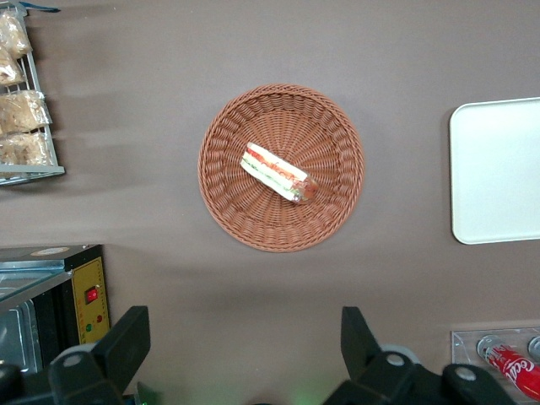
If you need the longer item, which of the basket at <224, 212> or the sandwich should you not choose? the sandwich
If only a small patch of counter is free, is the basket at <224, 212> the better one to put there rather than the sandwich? no
